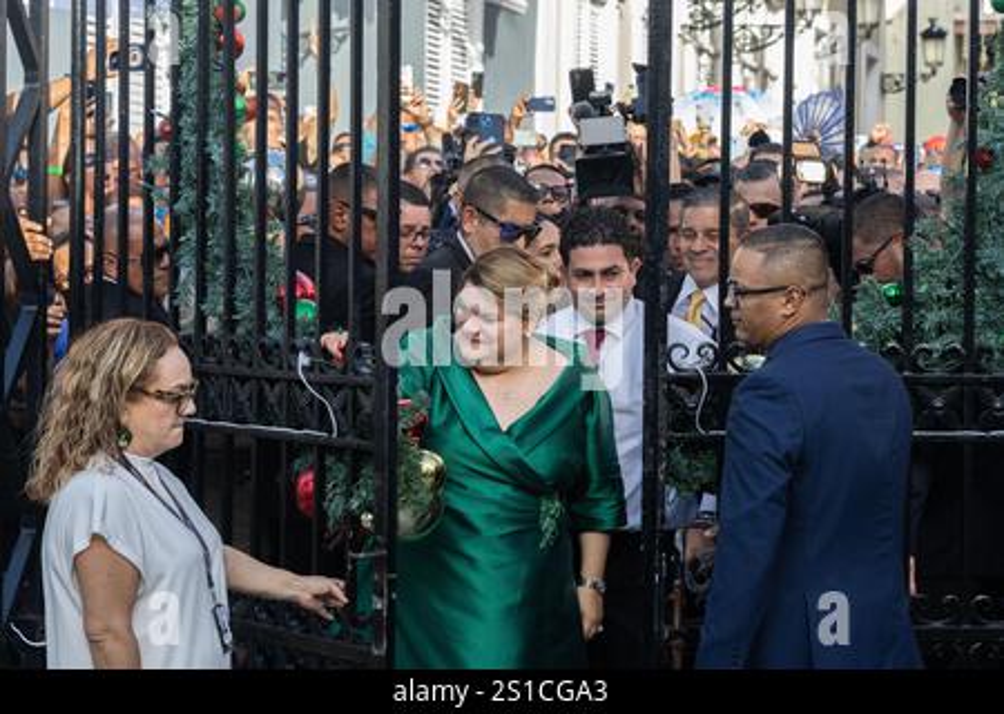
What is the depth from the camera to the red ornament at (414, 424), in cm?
567.2
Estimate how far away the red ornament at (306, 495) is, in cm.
591.0
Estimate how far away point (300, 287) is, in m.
7.352
